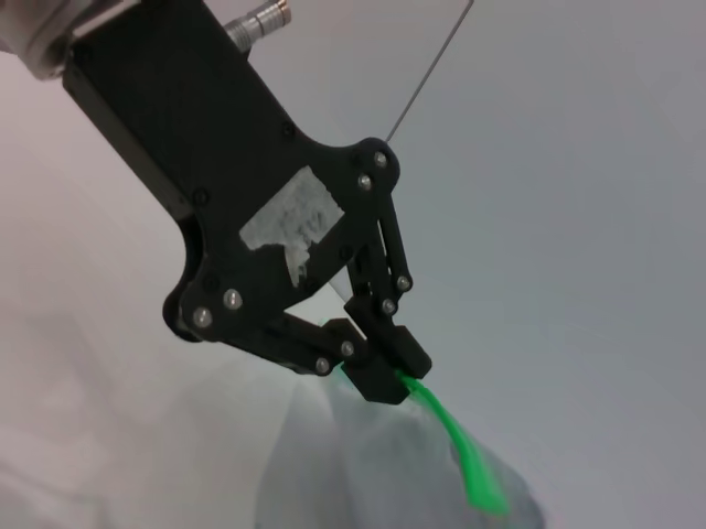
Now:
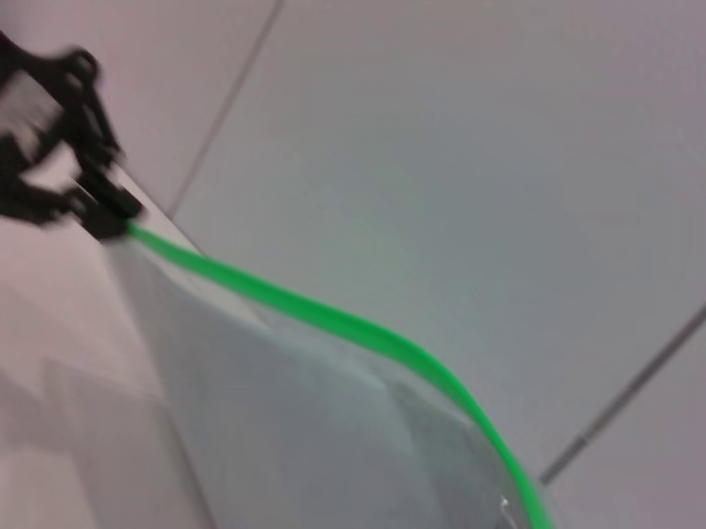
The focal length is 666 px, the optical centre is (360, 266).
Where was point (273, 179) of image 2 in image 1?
[422, 230]
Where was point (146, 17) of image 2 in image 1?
[304, 67]
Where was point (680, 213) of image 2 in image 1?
out of view
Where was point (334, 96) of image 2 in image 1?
[496, 151]
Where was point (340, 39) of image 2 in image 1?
[506, 93]
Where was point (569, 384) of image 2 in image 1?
out of view
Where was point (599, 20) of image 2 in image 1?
out of view
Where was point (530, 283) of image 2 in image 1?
out of view
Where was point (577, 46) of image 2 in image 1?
out of view
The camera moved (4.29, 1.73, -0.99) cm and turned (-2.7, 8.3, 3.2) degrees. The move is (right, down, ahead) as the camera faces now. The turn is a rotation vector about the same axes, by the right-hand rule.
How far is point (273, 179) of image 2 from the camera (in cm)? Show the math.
Same point in image 1: (422, 230)
Lens distortion: small
Without the rotation = (422, 230) rotated by (2.7, -8.3, -3.2) degrees = (322, 198)
Disparity in x = 322 - 273 = 49 px
Pixels from centre = 322 - 360 = -38 px
Depth = (focal length * move right - pixels from centre * move ahead) / disparity = (666 * 4.29 - (-38) * (-0.99)) / 49 = (2857.14 - 37.62) / 49 = 2819.52 / 49 = 57.5 cm
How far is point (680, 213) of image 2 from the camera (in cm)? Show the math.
Same point in image 1: out of view, so can't triangulate
Estimated depth ~ 37.9 cm
